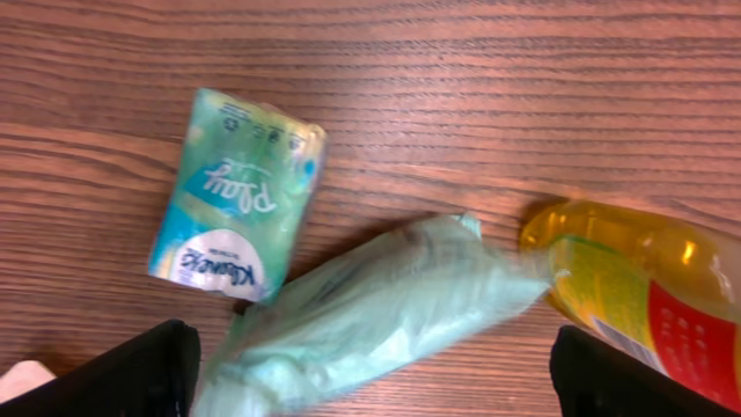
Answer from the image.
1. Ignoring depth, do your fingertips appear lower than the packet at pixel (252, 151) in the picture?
Yes
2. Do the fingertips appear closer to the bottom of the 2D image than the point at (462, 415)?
No
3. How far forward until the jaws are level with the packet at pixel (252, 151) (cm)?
Roughly 6.5cm
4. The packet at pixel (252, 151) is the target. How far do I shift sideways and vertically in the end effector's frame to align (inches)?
1.7in left, 1.2in up
